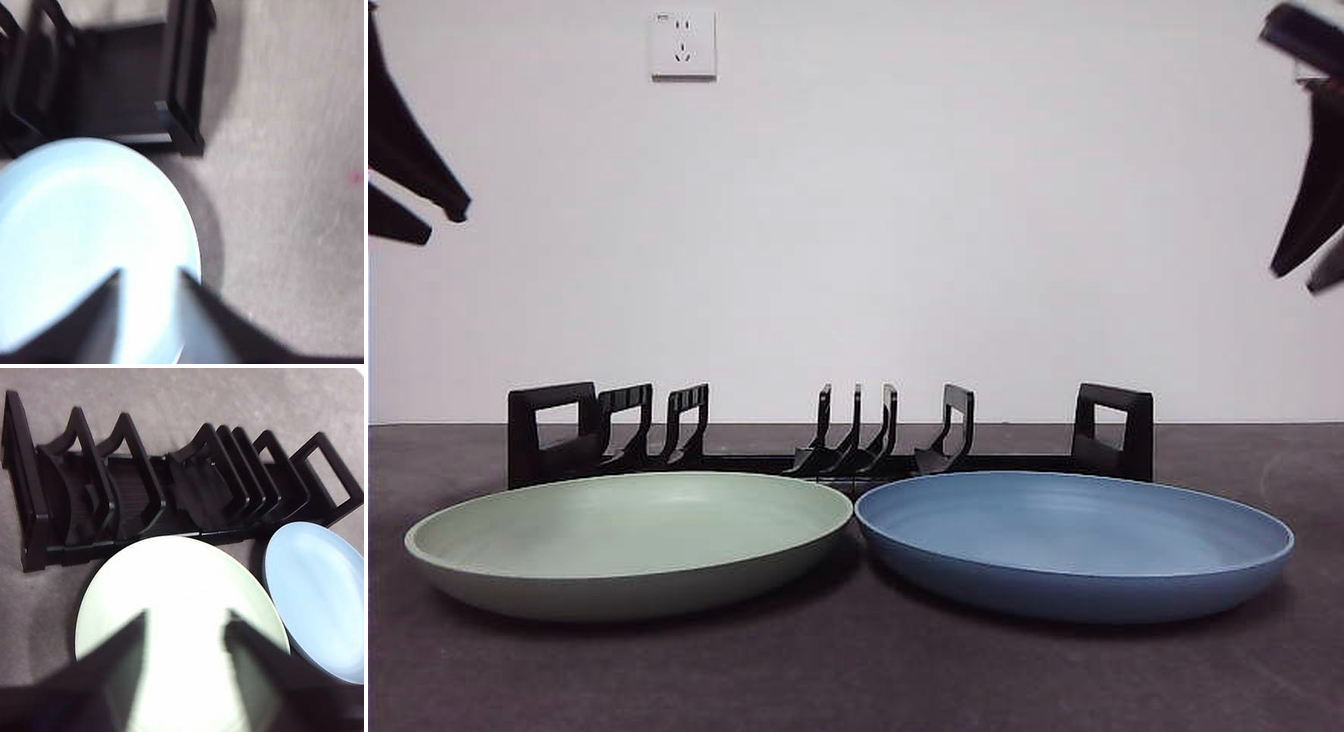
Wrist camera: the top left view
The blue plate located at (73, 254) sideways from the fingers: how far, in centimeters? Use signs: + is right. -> -6
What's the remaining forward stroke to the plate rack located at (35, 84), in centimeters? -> 19
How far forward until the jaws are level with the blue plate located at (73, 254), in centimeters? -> 15
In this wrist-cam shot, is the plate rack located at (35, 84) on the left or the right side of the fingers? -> left
